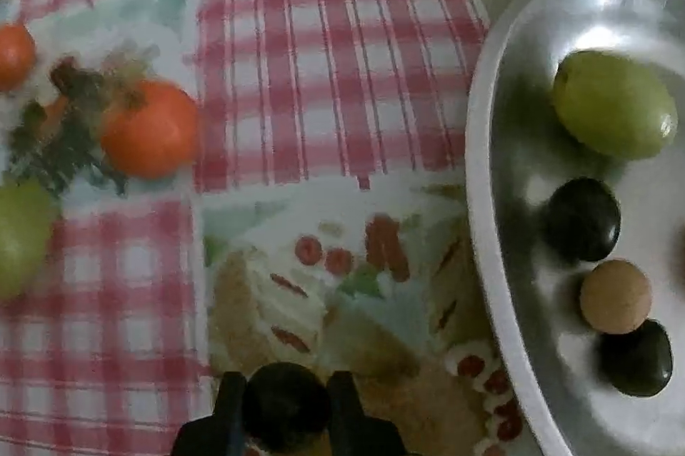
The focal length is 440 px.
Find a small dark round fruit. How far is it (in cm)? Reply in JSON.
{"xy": [285, 413], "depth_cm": 11.3}
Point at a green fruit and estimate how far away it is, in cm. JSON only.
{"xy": [613, 103], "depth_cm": 10.4}
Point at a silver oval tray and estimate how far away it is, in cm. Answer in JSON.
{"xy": [506, 154], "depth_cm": 12.1}
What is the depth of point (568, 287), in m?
0.127
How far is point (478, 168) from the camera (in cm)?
10.9
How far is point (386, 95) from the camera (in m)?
0.149
